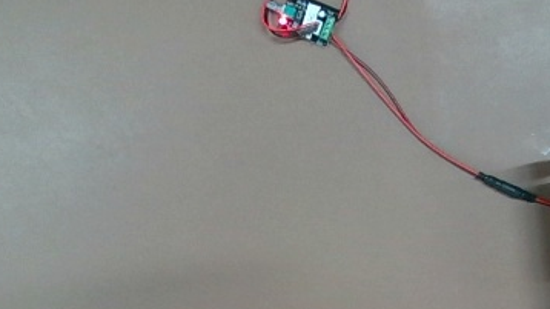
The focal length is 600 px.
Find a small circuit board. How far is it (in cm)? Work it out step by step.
Pixel: (303, 11)
Edges: (282, 8), (332, 28)
Size in the image = √((332 − 282)² + (28 − 8)²) = 54 px
Real size ≈ 4.9 cm
Depth = focal length × real size ÷ size in the image = 600 × 4.9 ÷ 54 = 54.4 cm
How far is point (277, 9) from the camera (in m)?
0.544
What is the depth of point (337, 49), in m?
0.558
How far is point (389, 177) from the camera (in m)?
0.576
